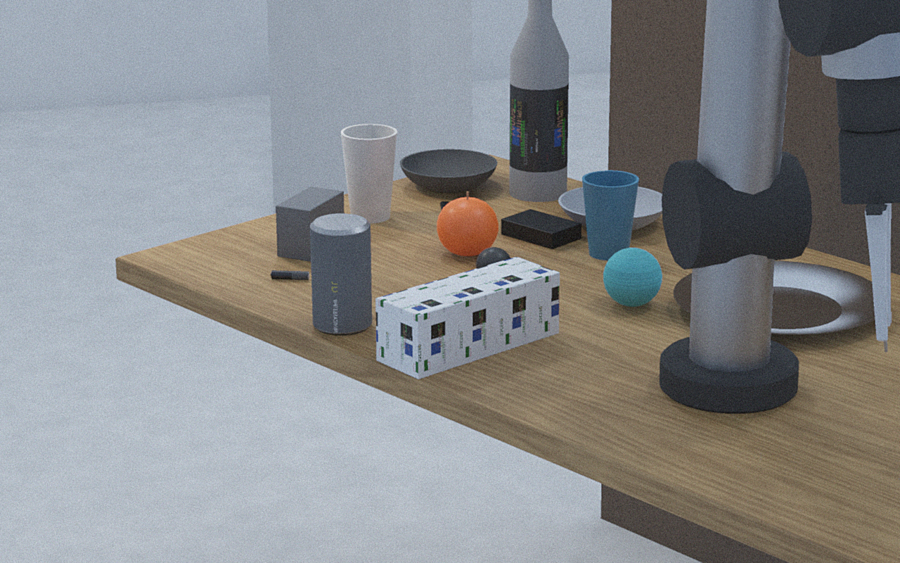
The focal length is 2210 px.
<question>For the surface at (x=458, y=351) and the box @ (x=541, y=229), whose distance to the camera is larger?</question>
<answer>the box @ (x=541, y=229)</answer>
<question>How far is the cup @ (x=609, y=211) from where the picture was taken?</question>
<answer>approx. 2.63 m</answer>
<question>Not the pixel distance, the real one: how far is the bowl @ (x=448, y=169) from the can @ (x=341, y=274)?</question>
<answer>approx. 0.61 m</answer>
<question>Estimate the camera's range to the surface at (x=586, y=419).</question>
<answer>approx. 2.21 m</answer>
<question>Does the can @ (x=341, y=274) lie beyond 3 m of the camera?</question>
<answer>nope</answer>
